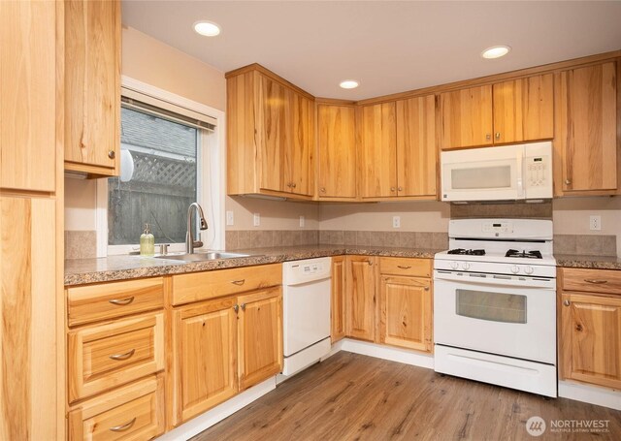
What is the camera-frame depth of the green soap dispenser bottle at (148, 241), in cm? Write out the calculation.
Edges: (147, 223), (147, 256)
Actual size across the view: about 19.4 cm
Size in the image = 256 - 223 = 33 px
Focal length: about 360 px
Distance from the camera = focal length * actual size / size in the image = 360 * 19.4 / 33 = 211.6 cm
